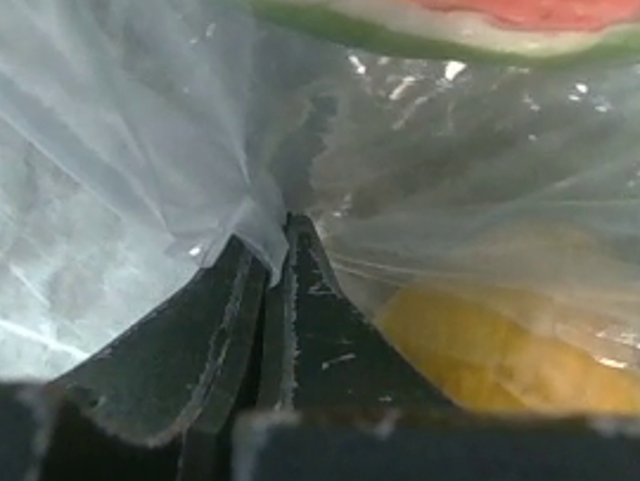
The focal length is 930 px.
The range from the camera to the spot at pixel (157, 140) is 15 cm.
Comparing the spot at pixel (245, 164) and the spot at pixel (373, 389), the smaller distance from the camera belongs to the spot at pixel (373, 389).
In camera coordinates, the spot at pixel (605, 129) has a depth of 15 cm.
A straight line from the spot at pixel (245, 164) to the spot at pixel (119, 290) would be 3 cm long.
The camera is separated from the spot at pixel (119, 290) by 17 cm.
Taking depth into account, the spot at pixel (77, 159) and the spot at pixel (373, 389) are 8 cm apart.
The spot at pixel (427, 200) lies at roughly 16 cm from the camera.
